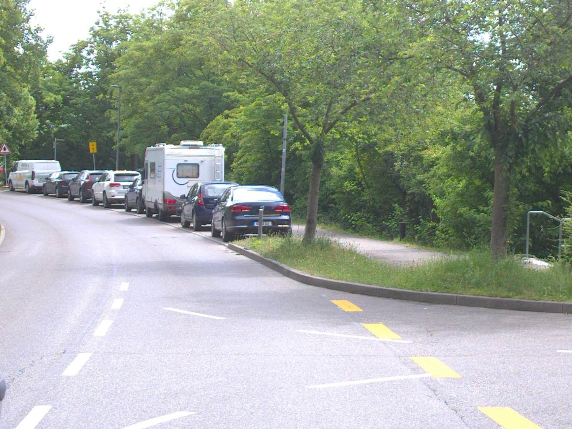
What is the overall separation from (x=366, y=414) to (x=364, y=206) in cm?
3574

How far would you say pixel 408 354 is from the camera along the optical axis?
41.9ft

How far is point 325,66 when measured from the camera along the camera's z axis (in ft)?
78.8

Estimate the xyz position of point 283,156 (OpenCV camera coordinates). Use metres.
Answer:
(-0.10, -2.43, 55.87)

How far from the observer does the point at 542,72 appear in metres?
16.7

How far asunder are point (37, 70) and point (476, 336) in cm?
2949

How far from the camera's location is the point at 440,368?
1178cm

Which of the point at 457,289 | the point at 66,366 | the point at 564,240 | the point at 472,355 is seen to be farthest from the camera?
the point at 564,240

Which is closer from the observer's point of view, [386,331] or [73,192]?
[386,331]

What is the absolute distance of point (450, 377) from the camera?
11.2 m

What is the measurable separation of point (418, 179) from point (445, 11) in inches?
740

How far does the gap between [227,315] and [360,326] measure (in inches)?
70.0

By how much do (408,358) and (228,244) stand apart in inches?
832

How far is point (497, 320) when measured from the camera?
16069mm

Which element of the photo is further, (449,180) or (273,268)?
(449,180)

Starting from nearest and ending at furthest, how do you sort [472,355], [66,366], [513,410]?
[513,410] < [66,366] < [472,355]

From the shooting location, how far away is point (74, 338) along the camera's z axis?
1362 centimetres

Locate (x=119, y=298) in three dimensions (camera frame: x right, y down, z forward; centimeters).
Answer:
(-228, 115, 1821)

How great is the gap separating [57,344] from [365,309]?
5362 mm

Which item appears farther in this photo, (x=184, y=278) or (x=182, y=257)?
(x=182, y=257)

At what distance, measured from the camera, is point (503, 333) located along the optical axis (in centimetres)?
1469

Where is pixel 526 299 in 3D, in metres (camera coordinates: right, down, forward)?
(3.17, 1.11, 17.47)

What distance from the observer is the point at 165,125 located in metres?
73.4
